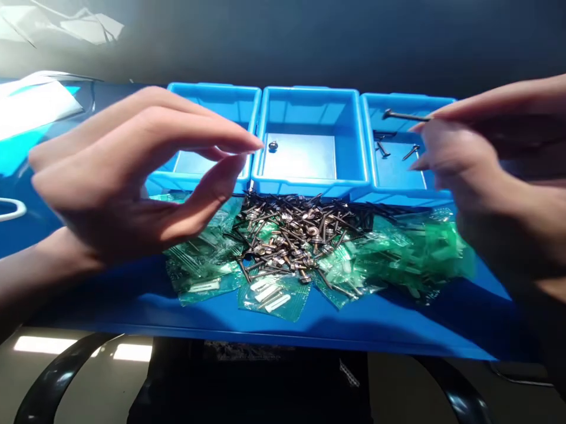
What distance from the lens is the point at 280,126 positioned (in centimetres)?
24.4

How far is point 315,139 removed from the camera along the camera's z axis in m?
0.23

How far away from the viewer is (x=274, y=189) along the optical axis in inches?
7.68

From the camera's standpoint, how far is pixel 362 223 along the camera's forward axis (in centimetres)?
18.6

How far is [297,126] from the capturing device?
24.3 centimetres

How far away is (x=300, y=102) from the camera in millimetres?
210

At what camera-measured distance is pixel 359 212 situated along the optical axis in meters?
0.20

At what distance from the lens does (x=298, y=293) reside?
6.65 inches

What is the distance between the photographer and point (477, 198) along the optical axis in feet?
0.32
